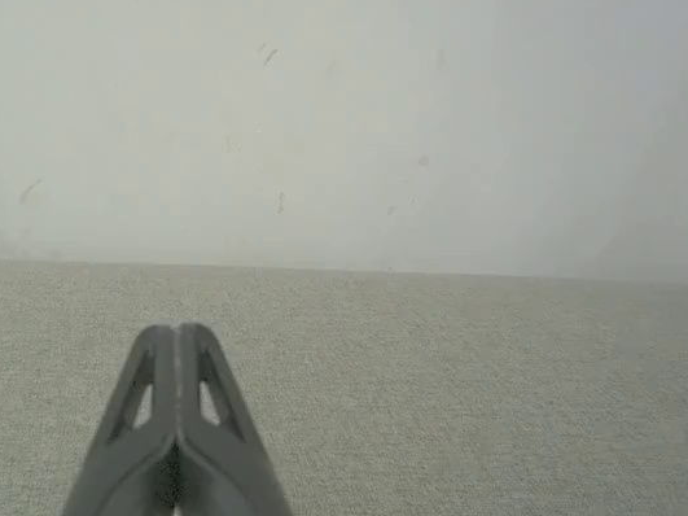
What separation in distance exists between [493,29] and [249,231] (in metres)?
0.27

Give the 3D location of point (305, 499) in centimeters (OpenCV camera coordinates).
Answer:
(-1.5, 9.6, 25.0)

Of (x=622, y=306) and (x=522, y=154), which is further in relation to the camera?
(x=522, y=154)

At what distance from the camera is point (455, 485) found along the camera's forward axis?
27.6 centimetres

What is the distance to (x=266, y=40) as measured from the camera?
21.07 inches

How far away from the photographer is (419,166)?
2.063 feet

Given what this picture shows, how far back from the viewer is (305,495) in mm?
251

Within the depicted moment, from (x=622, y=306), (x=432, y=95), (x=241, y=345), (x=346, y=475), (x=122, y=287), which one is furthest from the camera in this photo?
(x=432, y=95)

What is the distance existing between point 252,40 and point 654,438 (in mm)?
399

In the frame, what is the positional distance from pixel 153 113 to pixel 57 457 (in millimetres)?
365

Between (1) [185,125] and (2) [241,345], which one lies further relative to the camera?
(1) [185,125]

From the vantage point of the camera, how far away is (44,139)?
0.52 metres

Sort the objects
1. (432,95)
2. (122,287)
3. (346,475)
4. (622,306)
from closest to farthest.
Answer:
(346,475)
(122,287)
(622,306)
(432,95)

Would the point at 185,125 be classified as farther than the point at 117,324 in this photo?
Yes

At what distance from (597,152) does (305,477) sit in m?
0.52

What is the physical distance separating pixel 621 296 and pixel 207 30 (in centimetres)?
37.3

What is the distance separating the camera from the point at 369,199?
631 mm

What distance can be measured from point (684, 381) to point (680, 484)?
10.2 centimetres

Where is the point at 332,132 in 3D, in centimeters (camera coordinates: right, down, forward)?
(-1.3, -11.2, 58.9)

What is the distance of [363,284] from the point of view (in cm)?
44.7

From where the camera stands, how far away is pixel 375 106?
58.9cm

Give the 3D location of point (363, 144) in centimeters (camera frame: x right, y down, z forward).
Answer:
(1.4, -10.3, 60.3)

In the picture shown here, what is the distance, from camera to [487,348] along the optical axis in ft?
1.28
